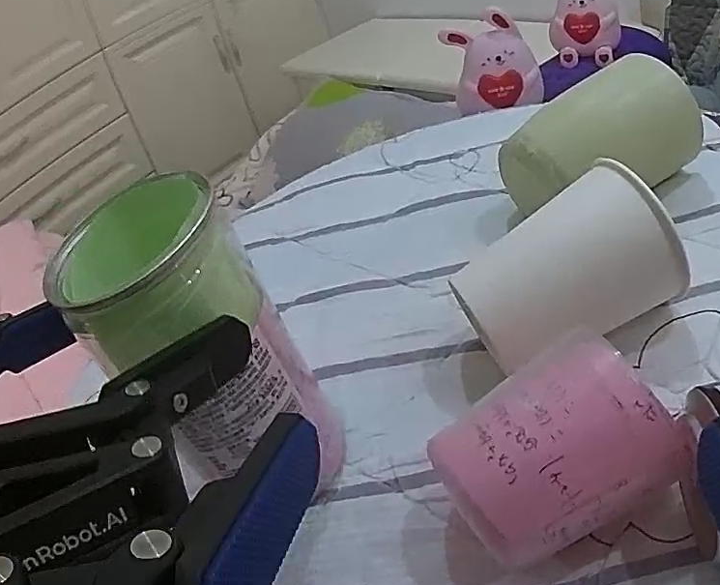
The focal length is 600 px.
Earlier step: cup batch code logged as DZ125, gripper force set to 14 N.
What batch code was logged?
DZ125

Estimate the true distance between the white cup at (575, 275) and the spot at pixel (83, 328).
18.3 centimetres

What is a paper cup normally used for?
holding drinks

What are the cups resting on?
a striped cloth

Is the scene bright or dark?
Bright

